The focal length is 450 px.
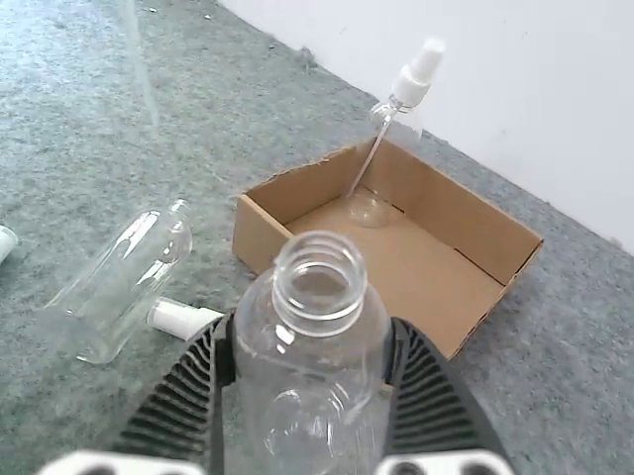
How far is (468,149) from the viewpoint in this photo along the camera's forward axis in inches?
19.68

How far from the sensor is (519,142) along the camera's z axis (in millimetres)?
461

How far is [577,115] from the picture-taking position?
0.42m

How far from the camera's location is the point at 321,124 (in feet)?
1.55

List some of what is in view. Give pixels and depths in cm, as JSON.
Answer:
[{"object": "uncapped bottle", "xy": [309, 406], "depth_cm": 12.5}, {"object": "cardboard box", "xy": [260, 238], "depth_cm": 27.8}, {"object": "capped bottle", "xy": [391, 113], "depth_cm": 31.5}]

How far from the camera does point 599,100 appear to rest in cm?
40.1

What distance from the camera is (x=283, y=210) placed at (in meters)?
0.34

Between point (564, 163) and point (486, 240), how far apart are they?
165mm

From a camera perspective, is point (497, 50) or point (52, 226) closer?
point (52, 226)

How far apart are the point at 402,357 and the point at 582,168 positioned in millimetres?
407

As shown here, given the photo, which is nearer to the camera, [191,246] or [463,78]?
[191,246]

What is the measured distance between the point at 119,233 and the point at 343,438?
0.764ft

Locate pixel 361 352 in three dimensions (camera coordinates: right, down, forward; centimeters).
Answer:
(0.9, 3.0, 11.7)

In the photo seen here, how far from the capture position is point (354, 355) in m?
0.12

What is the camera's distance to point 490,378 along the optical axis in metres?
0.29

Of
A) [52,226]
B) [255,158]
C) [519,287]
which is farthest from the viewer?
[255,158]

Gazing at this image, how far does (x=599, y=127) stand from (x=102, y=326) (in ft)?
1.43

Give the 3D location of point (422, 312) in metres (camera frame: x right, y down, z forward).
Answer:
(0.068, 0.052, 0.315)
